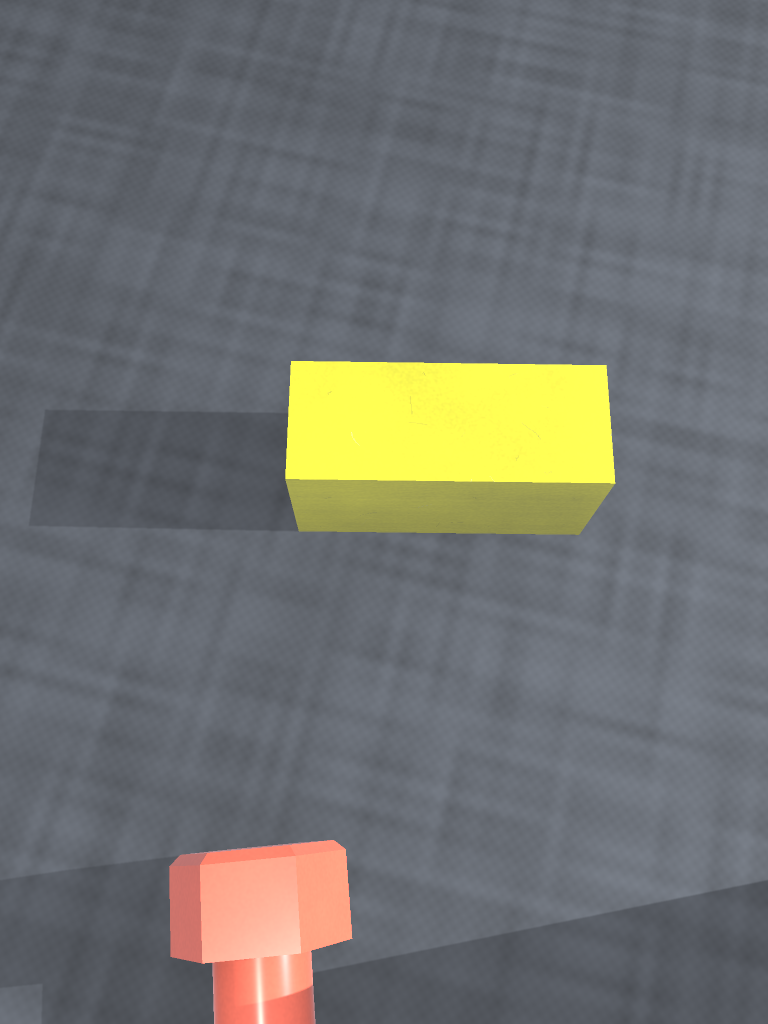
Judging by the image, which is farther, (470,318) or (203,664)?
(470,318)

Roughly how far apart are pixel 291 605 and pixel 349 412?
52 mm

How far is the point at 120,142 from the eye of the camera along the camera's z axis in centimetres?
26.4

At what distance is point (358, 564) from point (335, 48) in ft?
0.53

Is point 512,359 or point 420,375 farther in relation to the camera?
point 512,359

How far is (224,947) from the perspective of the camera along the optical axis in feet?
0.55

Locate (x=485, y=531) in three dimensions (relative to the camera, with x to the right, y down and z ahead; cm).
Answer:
(2.5, 0.5, 22.6)

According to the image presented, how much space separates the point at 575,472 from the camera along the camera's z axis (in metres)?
0.19

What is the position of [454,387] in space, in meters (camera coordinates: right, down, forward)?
(0.015, -0.027, 0.200)

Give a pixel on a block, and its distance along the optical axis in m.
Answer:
(448,447), 0.196 m

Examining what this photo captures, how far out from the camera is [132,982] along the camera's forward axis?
19.5 cm

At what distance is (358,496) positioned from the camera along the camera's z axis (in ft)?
0.67

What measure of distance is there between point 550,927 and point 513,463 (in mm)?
100

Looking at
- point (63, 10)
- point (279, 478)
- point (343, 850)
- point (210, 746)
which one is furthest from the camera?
point (63, 10)

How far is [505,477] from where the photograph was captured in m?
0.19

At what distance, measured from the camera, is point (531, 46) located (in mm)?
277

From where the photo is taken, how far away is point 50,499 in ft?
0.75

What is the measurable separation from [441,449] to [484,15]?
0.16m
